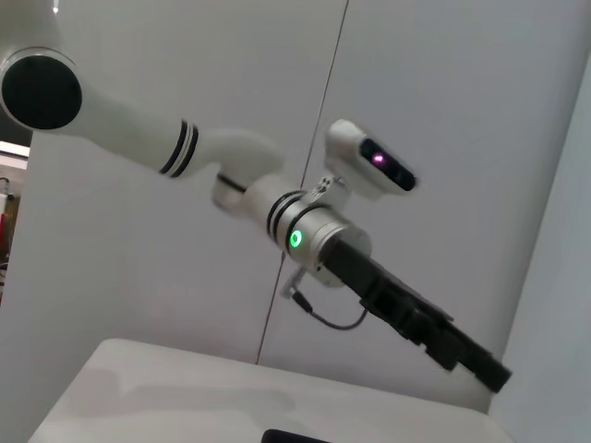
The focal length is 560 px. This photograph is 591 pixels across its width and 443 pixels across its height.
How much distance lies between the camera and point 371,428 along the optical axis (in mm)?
709

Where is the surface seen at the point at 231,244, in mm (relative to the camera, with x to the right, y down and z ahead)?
(-102, 31, 813)

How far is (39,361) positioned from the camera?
82.4 cm

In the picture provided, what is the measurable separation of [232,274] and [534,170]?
18.63 inches

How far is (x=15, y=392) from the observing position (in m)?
0.833

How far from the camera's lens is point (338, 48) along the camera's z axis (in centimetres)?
77.4

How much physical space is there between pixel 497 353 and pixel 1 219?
1.774 meters

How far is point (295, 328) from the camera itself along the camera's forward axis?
84.4cm

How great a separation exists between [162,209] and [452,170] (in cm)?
42.5

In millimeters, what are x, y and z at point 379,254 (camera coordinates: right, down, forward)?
(116, 47, 838)

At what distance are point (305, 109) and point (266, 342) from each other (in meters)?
0.351

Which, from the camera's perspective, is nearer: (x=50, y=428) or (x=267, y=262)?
(x=50, y=428)

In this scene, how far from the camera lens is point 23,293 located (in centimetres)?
80.4

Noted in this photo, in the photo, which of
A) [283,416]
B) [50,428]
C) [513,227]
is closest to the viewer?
[50,428]

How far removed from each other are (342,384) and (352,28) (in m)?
0.512

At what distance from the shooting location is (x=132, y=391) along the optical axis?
0.644m

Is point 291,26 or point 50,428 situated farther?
point 291,26

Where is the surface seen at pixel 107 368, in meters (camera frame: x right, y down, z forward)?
(-0.235, 0.177, 0.685)

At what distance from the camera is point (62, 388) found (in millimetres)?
835

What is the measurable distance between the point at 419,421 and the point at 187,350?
0.346m

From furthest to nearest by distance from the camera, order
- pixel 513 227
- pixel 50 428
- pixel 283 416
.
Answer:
pixel 513 227 > pixel 283 416 > pixel 50 428

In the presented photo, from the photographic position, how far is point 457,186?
0.831 metres

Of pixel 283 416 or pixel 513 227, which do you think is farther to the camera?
pixel 513 227
